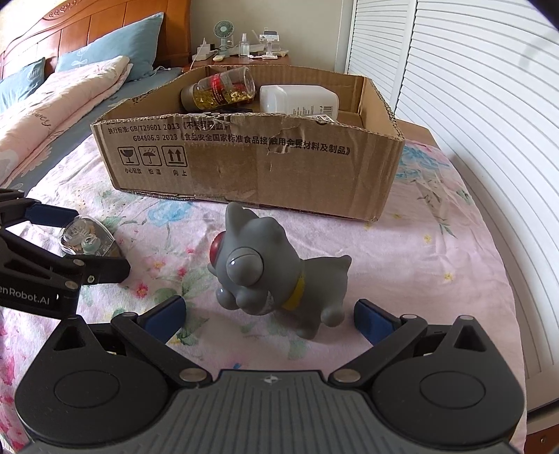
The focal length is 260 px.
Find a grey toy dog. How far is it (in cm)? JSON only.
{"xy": [261, 273], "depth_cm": 11.0}
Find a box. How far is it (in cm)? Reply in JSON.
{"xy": [270, 160], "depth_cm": 17.2}
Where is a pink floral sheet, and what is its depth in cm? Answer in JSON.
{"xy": [429, 261], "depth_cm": 17.5}
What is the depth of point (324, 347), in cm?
13.6
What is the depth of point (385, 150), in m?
0.148
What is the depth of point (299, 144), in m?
0.160
